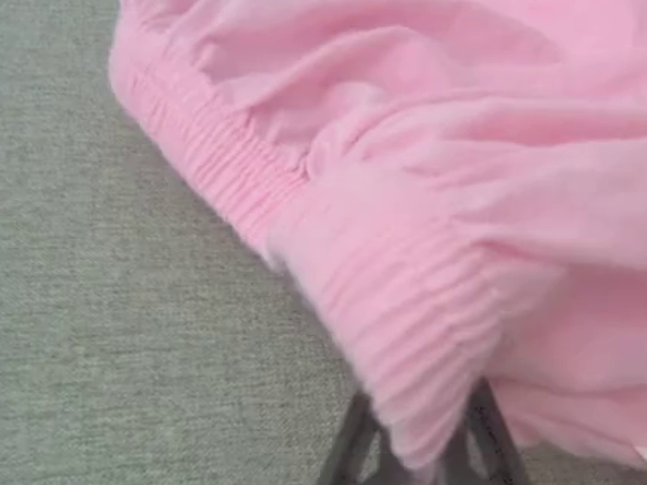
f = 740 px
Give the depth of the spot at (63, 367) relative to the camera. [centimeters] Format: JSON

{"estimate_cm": 17.1}

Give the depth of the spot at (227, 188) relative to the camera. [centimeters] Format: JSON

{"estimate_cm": 17.7}

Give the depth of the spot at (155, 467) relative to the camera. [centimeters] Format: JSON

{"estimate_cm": 15.8}

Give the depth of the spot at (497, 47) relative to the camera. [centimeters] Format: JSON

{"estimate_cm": 24.2}

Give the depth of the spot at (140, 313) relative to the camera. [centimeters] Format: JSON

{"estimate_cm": 18.1}

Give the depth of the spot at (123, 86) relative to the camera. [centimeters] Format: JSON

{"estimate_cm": 19.7}

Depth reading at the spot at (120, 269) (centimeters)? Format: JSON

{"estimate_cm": 18.9}

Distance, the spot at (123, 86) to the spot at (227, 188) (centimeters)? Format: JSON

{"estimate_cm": 4.3}

